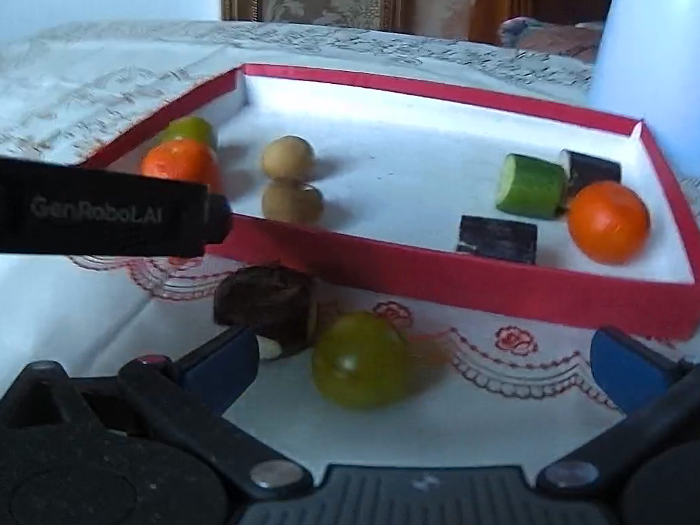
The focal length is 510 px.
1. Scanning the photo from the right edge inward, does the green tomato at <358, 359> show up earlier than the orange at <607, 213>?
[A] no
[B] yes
A
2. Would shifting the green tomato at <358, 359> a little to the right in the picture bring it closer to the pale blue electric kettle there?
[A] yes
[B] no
A
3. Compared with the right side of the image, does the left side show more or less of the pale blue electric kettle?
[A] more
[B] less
B
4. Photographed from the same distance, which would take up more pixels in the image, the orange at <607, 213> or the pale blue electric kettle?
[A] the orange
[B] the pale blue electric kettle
B
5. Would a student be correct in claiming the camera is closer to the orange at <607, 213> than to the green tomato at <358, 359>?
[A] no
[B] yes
A
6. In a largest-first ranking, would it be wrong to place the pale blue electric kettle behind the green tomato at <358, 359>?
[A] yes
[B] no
A
